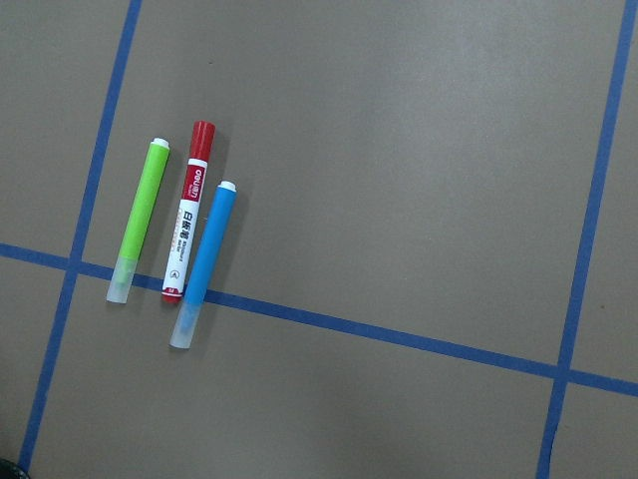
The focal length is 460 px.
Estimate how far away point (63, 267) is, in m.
0.371
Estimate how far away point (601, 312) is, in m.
0.356
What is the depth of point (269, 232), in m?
0.369
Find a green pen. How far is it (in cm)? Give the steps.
Location: (158, 149)
Edge pixels: (115, 302), (162, 139)
Apparent size = √((162 − 115)² + (302 − 139)²) = 170 px
Real size ≈ 13.5 cm
Depth = focal length × real size ÷ apparent size = 460 × 13.5 ÷ 170 = 36.5 cm
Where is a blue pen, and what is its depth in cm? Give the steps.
Location: (224, 195)
Edge pixels: (178, 348), (229, 182)
Apparent size = √((229 − 178)² + (348 − 182)²) = 174 px
Real size ≈ 13.4 cm
Depth = focal length × real size ÷ apparent size = 460 × 13.4 ÷ 174 = 35.4 cm
